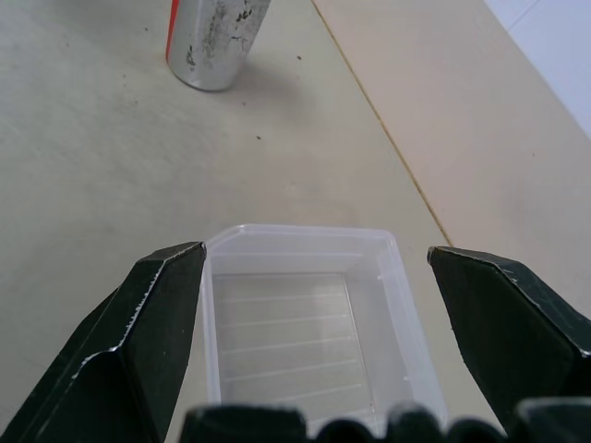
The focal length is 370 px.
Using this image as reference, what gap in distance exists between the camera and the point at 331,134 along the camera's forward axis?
0.906ft

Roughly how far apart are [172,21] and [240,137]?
0.263ft

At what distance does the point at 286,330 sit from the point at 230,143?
0.393ft

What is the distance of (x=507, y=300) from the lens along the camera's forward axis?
7.0cm

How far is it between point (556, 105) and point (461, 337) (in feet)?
1.821

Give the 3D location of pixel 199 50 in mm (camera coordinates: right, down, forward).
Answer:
(-56, -106, 223)

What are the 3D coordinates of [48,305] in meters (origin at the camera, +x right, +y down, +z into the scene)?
(-0.100, 0.035, 0.148)

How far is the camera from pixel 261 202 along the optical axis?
21.9 cm

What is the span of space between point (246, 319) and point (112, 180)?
100mm

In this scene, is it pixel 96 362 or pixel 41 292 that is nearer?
pixel 96 362

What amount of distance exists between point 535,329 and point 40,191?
0.196 meters

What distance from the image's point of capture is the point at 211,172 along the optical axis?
0.215 m

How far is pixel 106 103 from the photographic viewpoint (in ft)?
0.684

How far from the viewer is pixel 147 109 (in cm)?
21.8

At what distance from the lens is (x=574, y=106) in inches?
19.11

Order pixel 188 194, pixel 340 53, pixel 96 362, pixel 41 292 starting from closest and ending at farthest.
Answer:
pixel 96 362, pixel 41 292, pixel 188 194, pixel 340 53

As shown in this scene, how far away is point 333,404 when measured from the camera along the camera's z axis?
17.5cm

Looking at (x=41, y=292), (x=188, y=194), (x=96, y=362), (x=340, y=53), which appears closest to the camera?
(x=96, y=362)

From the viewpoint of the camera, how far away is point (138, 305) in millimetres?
63

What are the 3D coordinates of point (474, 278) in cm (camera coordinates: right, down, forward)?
(4.1, 1.3, 8.1)

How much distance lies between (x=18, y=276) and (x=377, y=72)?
0.321 m

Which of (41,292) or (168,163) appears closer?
(41,292)
